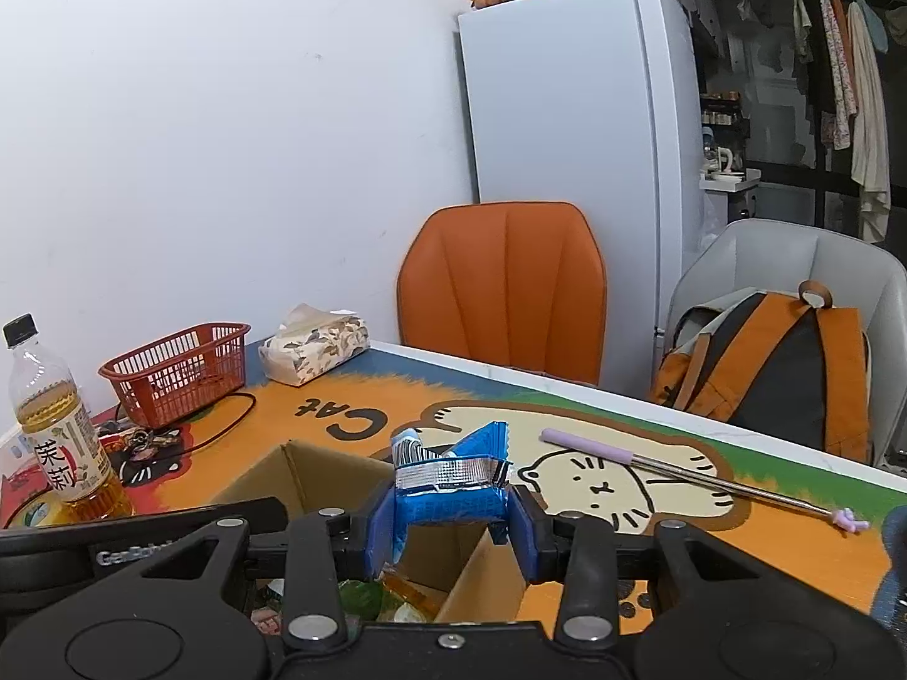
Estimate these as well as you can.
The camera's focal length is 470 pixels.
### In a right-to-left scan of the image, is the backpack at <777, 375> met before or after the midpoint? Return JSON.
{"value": "before"}

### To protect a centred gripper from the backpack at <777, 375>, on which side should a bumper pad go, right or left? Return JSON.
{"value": "right"}

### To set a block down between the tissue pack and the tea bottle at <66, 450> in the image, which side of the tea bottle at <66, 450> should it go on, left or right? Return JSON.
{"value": "right"}

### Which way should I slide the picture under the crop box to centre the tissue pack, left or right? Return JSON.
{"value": "right"}

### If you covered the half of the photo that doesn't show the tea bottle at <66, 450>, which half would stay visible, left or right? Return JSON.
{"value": "left"}

